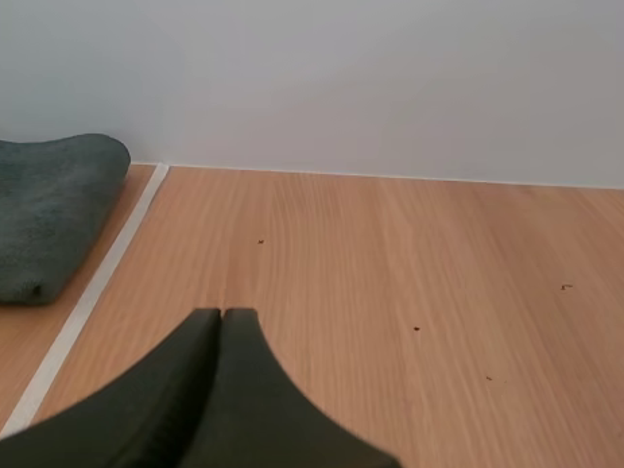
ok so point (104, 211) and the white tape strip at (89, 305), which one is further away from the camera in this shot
point (104, 211)

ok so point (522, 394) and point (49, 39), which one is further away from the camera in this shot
point (49, 39)

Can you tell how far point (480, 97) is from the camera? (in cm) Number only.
44.8

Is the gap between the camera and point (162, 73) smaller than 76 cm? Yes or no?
yes

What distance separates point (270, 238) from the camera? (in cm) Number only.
40.1

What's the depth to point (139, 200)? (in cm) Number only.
43.7

